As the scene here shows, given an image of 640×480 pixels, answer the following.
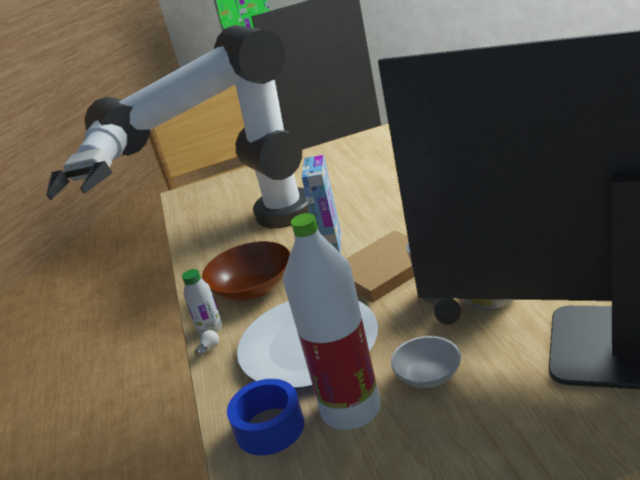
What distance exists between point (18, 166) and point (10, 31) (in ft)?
2.082

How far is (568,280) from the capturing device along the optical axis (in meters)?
0.953

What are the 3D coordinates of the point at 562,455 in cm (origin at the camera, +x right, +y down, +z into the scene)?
(29.6, 26.3, 85.3)

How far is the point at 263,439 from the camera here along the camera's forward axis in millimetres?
940

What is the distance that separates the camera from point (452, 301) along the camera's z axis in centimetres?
109.5

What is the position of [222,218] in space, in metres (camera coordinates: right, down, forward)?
(-0.224, -0.049, 1.609)

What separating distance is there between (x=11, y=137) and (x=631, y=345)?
3.124m

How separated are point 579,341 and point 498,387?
14.1cm

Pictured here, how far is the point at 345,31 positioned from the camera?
320.4 centimetres

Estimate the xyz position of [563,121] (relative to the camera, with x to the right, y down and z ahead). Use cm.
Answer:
(29.2, -14.2, 83.8)

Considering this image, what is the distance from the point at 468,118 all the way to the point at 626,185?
0.666 ft

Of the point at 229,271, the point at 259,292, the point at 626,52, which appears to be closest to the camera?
the point at 626,52

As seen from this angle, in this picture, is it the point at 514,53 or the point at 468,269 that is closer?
the point at 514,53

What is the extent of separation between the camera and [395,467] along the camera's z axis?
0.891 metres

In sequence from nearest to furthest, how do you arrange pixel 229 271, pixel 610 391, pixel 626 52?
pixel 626 52
pixel 610 391
pixel 229 271

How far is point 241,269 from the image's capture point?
1369mm

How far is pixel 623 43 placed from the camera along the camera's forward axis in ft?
2.530

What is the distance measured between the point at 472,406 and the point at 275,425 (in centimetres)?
26.9

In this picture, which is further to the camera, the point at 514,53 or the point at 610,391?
the point at 610,391

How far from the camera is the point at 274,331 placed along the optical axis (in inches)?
46.56

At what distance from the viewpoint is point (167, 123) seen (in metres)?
2.698

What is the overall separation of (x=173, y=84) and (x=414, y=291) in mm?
628
